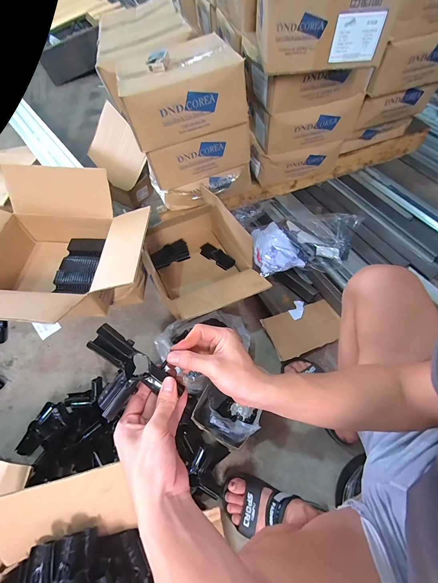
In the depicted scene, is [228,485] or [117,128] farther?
[117,128]

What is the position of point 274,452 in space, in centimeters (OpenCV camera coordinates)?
(14.6, 42.2, 68.7)

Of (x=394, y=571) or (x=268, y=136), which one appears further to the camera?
(x=268, y=136)

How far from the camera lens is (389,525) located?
386mm

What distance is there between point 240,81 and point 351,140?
574mm

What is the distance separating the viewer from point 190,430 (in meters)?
0.628

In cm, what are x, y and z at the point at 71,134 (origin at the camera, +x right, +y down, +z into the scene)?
(-82.0, -87.8, 145.9)

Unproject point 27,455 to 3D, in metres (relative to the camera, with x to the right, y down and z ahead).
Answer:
(-0.504, 0.431, 0.688)

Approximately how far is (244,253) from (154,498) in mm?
670

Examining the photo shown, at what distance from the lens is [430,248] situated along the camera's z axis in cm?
93.2

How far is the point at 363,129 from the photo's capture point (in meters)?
0.976

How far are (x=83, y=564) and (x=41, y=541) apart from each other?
0.102 metres

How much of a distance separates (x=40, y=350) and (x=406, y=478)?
3.239ft

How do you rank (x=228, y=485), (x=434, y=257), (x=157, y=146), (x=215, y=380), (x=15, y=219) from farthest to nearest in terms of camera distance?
1. (x=434, y=257)
2. (x=15, y=219)
3. (x=157, y=146)
4. (x=228, y=485)
5. (x=215, y=380)

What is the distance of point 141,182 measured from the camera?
3.707ft

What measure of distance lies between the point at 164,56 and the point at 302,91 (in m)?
0.381

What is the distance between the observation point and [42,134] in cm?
116.7

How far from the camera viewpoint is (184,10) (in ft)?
3.692

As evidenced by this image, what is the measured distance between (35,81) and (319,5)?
2238 millimetres

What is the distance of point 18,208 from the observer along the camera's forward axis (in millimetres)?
767

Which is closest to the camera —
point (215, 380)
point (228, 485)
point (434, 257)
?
point (215, 380)

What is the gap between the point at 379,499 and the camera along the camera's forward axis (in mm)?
422

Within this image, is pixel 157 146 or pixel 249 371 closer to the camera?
pixel 249 371
